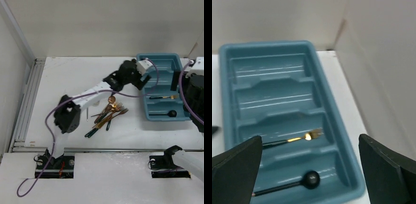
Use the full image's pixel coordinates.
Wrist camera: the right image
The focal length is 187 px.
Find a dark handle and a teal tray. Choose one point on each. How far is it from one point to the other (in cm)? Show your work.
Dark handle: at (276, 143), depth ≈ 52.5 cm
Teal tray: at (327, 101), depth ≈ 53.8 cm
Difference in the image plane ≈ 18.7 cm
Depth difference = 53.8 - 52.5 = 1.3 cm
Total distance = √(difference in the image plane² + depth difference²) = √(18.7² + 1.3²) = 18.7 cm
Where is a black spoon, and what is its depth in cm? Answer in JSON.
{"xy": [306, 181], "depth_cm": 47.6}
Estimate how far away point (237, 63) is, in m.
0.59
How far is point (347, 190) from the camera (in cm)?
45.0
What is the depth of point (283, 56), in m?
0.64
